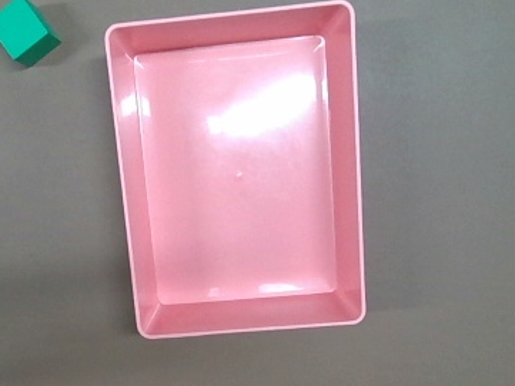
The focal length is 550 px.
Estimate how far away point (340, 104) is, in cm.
59.0
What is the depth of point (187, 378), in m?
0.705
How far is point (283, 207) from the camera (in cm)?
65.6
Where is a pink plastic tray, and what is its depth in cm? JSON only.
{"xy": [236, 106], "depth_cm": 63.6}
